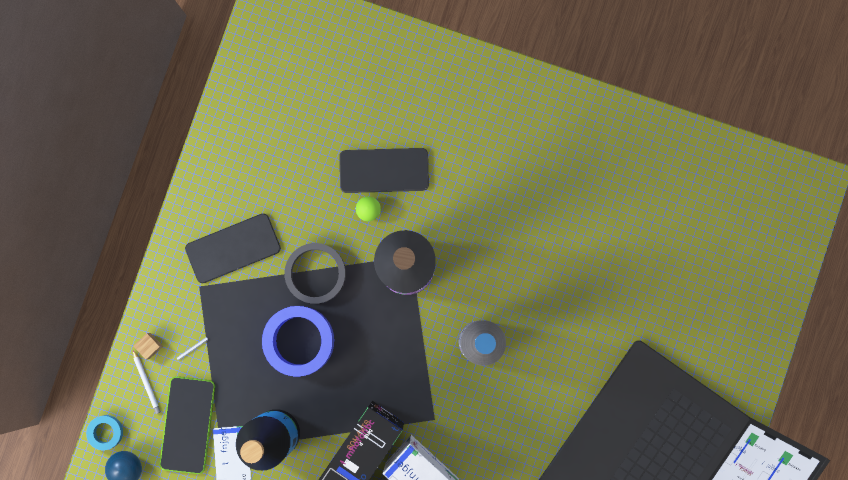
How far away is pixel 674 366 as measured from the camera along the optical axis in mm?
2075

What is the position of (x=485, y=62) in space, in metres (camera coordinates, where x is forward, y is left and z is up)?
(2.118, -0.099, 0.287)

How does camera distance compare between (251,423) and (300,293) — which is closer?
(251,423)

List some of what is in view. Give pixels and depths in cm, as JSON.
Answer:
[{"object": "block", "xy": [148, 346], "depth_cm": 205.9}, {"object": "bottle", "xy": [482, 342], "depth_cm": 188.6}]

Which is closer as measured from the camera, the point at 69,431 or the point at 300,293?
the point at 300,293

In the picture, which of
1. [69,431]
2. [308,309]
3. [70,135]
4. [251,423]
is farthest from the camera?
[69,431]

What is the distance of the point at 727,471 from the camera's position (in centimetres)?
203.8

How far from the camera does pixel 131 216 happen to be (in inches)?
113.76

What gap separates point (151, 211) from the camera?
2.890m

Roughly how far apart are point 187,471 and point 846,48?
1751 mm

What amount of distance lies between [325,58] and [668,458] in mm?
841

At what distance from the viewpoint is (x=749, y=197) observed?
2.104 meters

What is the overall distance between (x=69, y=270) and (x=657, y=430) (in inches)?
50.44

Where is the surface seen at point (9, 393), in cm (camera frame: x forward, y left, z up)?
(256.6, 81.2, -30.1)

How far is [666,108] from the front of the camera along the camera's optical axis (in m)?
2.113

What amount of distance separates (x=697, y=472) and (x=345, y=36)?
0.894m

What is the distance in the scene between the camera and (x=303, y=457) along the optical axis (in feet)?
6.817

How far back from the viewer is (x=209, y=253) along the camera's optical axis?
209.0cm
